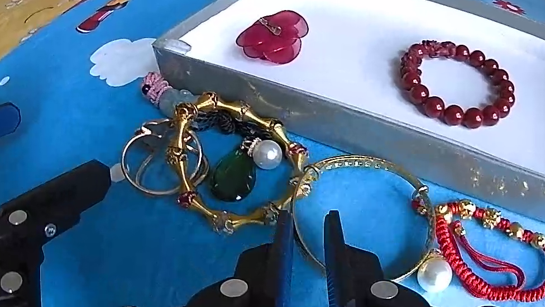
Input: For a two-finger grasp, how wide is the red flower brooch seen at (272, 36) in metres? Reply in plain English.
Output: The estimated width of the red flower brooch seen at (272, 36) is 0.043 m.
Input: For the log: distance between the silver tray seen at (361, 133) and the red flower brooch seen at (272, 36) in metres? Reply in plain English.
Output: Straight-line distance, the silver tray seen at (361, 133) to the red flower brooch seen at (272, 36): 0.090 m.
